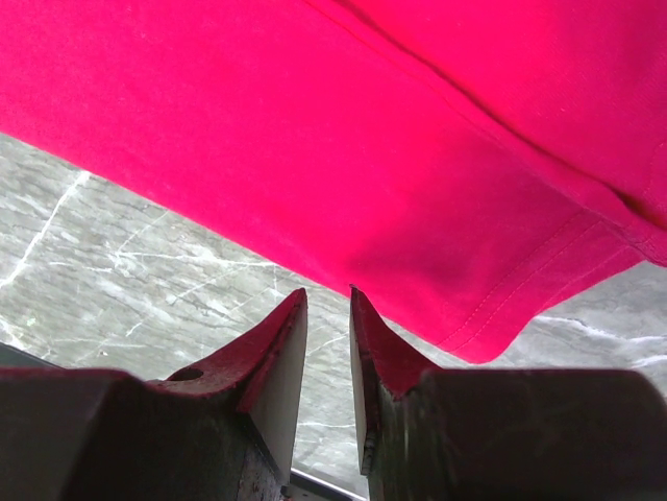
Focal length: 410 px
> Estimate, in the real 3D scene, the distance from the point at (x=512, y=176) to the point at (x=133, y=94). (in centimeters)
13.2
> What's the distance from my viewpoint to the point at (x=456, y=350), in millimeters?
184
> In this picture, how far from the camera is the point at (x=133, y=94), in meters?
0.143
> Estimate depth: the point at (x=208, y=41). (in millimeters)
124
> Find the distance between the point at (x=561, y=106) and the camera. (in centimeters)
11.3
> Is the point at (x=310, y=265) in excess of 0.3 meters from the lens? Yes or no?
no
